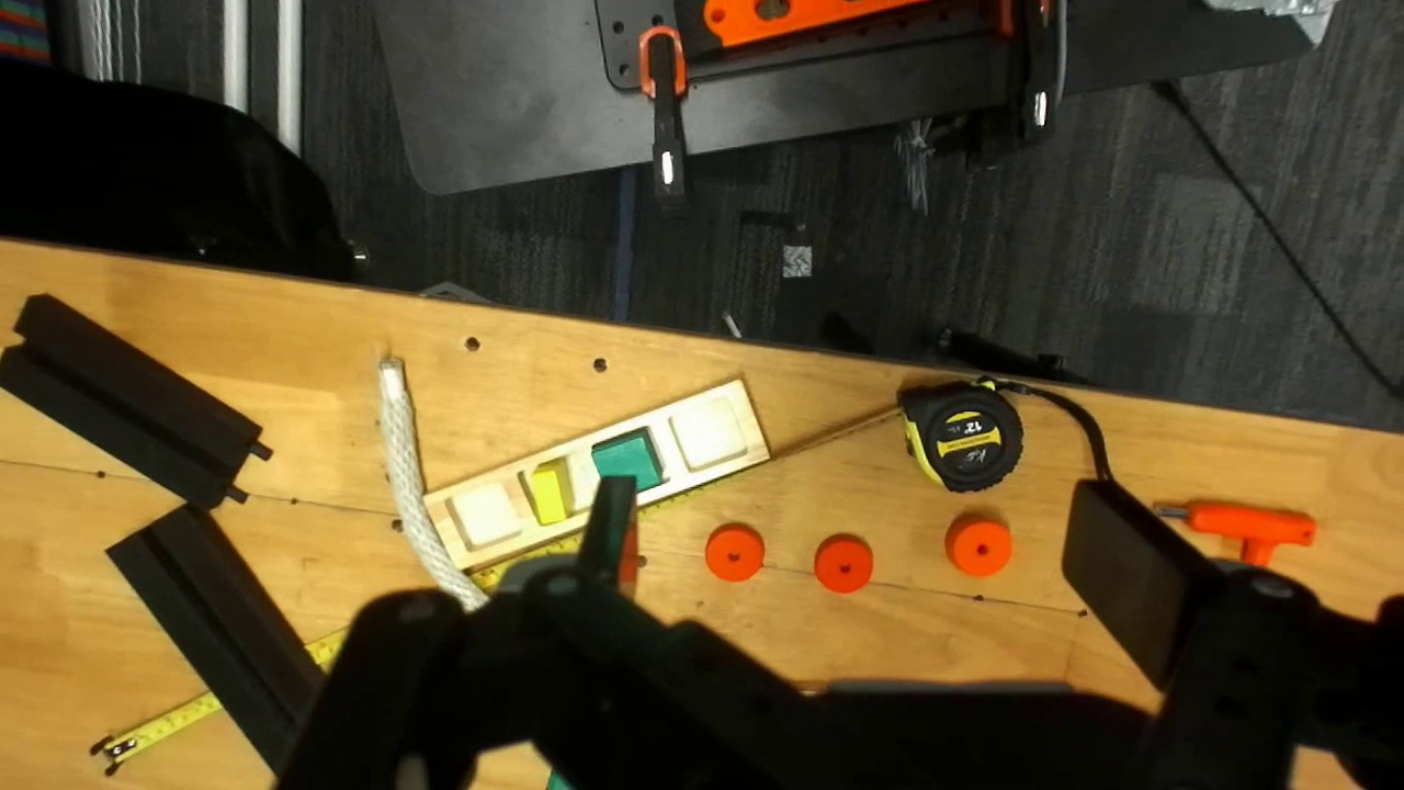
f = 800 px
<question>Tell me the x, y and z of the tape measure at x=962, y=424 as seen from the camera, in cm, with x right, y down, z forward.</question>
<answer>(14.7, 1.4, 46.0)</answer>
